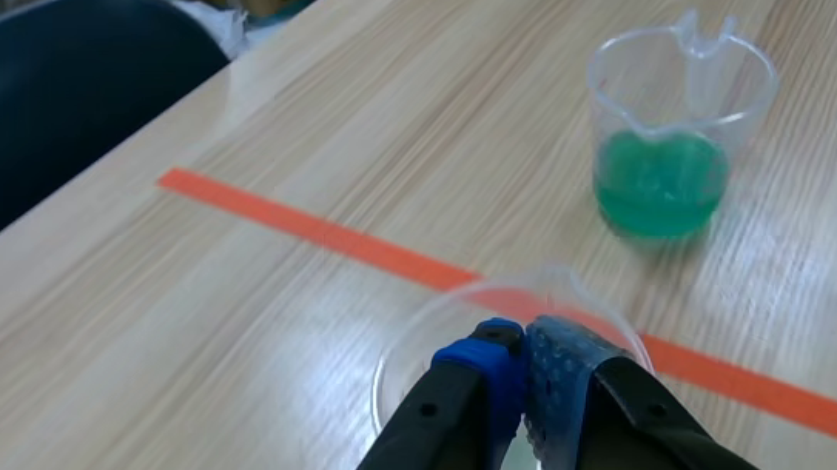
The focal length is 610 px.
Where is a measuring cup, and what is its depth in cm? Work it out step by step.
Pixel: (682, 97)
Edge pixels: (679, 22), (691, 232)
Size in the image = √((691 − 679)² + (232 − 22)²) = 210 px
Actual size ≈ 11.5 cm
Depth = focal length × actual size ÷ size in the image = 610 × 11.5 ÷ 210 = 33.4 cm
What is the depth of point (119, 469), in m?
0.29
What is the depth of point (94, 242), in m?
0.40
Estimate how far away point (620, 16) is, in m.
0.52
